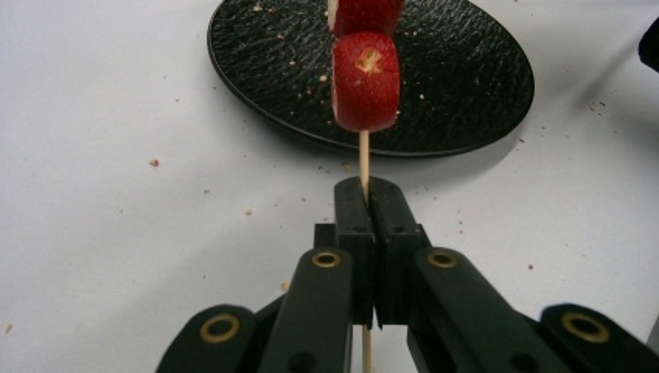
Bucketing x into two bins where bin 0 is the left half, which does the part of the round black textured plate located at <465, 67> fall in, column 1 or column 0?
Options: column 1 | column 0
column 1
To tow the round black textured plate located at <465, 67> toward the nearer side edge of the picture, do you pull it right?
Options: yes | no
yes
